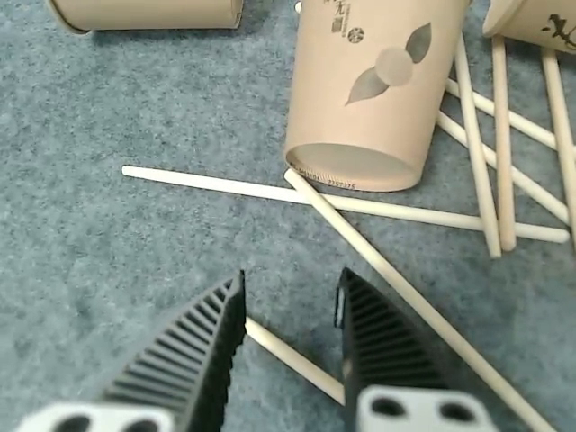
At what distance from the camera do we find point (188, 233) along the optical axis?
172 millimetres

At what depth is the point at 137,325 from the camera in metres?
0.16

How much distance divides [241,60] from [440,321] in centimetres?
15.2

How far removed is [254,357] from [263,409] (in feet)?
0.06

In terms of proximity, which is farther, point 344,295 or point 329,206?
point 329,206

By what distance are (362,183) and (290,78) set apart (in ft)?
0.23

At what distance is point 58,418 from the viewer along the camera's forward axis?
6.9 centimetres

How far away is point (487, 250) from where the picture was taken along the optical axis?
162 millimetres

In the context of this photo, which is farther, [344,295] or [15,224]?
[15,224]

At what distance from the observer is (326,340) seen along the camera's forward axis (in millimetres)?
153

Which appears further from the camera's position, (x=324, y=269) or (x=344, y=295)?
(x=324, y=269)

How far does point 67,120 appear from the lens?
0.648 feet

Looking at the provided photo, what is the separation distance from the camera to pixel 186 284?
0.16 m

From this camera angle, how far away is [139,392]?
0.08 metres

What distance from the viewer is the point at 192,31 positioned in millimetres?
213

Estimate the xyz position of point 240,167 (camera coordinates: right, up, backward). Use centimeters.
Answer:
(-2.1, 2.2, -18.2)

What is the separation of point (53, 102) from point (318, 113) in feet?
0.47

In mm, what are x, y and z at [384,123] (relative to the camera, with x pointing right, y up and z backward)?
(31, 30, -130)

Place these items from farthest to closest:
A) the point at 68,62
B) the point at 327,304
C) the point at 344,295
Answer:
the point at 68,62
the point at 327,304
the point at 344,295

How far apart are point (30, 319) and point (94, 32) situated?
0.15 meters

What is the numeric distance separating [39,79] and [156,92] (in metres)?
0.06

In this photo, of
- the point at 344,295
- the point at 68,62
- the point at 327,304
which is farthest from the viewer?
the point at 68,62

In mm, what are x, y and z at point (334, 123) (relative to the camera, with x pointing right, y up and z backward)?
(15, 30, -131)
